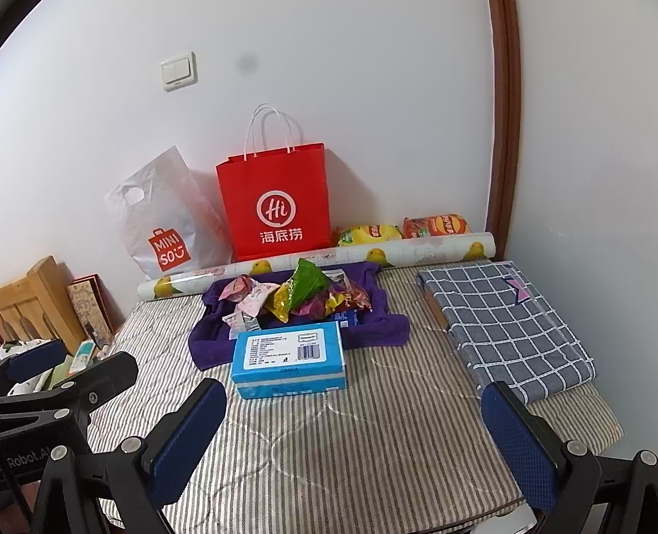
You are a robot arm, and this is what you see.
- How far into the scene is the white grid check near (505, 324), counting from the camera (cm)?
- Roughly 43.9 centimetres.
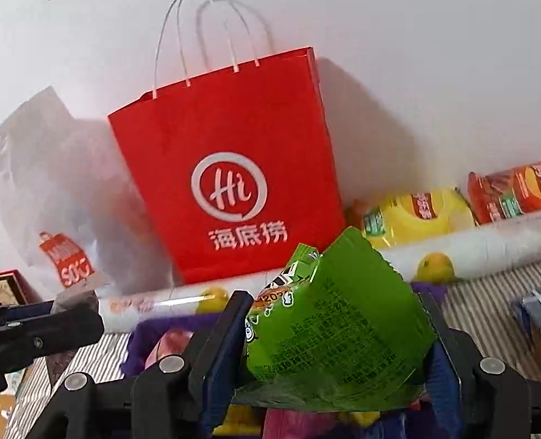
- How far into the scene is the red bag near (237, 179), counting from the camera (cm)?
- Roughly 35.7 centimetres.
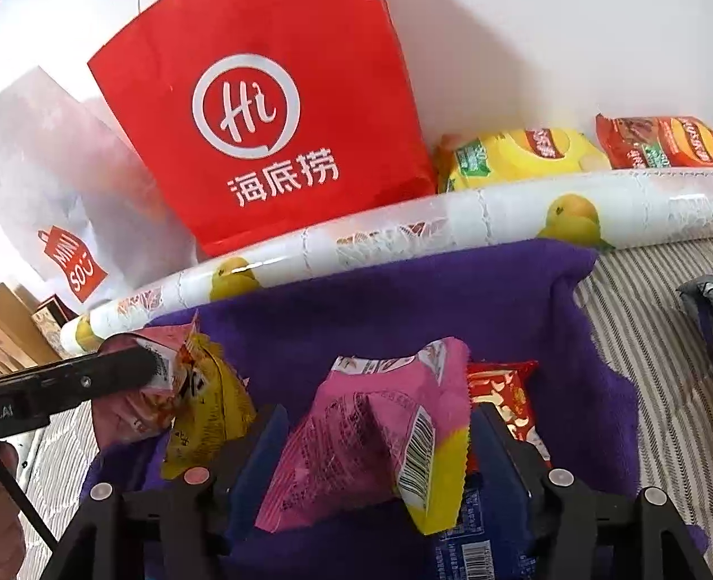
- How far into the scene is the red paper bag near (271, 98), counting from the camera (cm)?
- Roughly 21.0 centimetres.
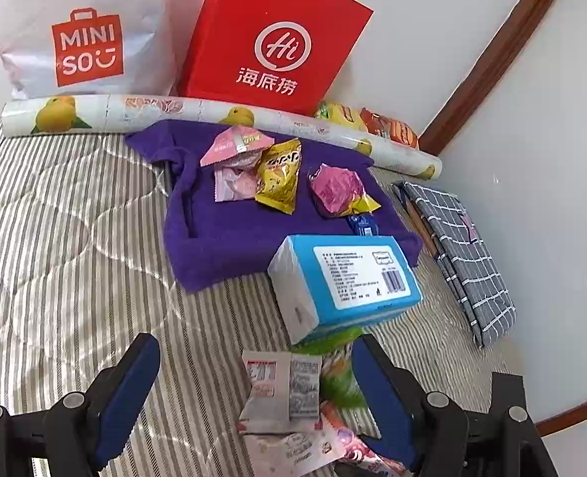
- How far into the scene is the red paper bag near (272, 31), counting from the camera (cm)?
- Roughly 35.8 centimetres.
